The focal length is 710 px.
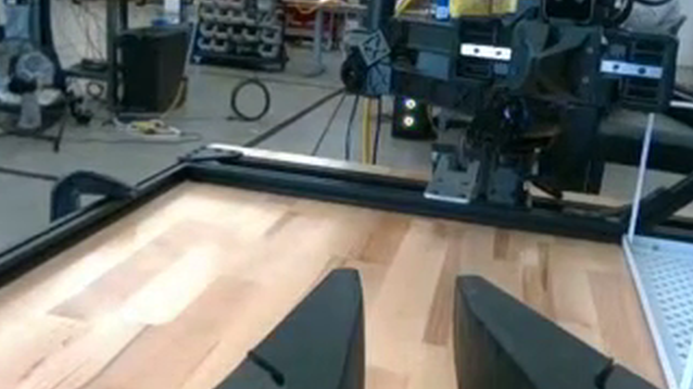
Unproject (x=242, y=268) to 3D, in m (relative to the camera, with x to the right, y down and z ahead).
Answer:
(-0.072, 0.051, 0.488)

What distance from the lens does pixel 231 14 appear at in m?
3.980

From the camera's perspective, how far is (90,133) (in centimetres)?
309.2

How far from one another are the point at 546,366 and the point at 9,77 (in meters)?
3.731

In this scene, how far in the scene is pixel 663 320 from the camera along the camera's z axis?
506 mm

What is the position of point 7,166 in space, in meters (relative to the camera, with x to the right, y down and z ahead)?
(-1.318, -0.110, 2.735)

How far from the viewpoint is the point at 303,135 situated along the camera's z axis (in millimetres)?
3011

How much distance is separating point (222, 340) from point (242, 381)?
0.346m

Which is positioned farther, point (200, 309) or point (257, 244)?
point (257, 244)

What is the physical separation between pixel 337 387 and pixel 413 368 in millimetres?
343

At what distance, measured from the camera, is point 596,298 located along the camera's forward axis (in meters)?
0.505

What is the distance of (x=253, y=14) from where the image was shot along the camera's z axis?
3.969m

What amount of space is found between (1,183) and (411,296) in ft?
8.237

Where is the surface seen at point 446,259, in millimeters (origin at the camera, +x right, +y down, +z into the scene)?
(74, 48, 523)

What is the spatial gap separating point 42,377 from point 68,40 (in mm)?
3512

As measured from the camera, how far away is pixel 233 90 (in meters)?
3.650

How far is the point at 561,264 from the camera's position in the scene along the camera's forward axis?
1.782 ft

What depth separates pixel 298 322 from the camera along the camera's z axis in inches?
3.42
